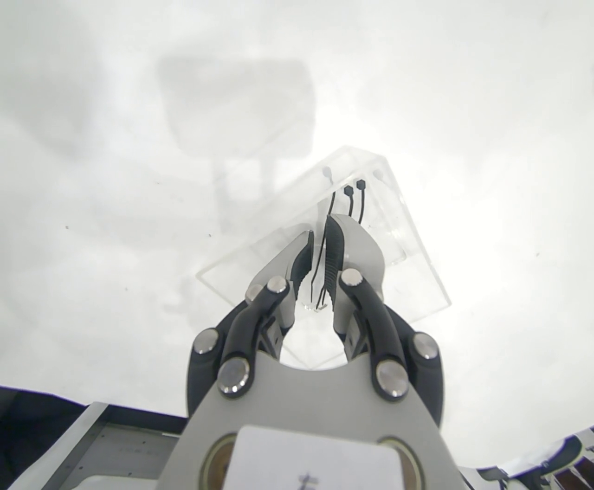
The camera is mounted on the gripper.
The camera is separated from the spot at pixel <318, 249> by 0.137 m.
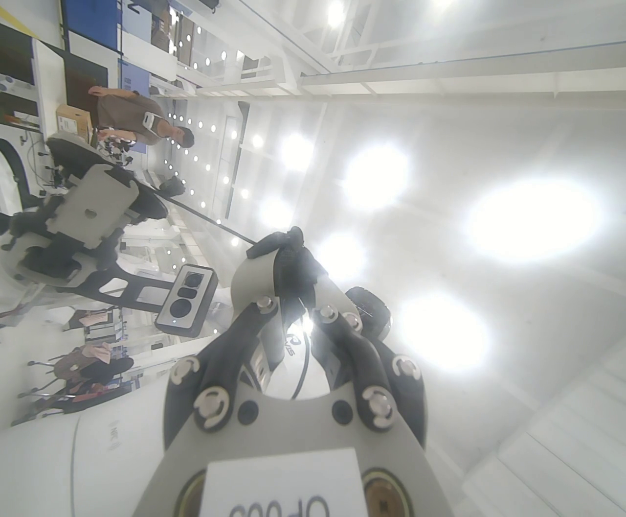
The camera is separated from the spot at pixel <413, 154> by 2.449 m.
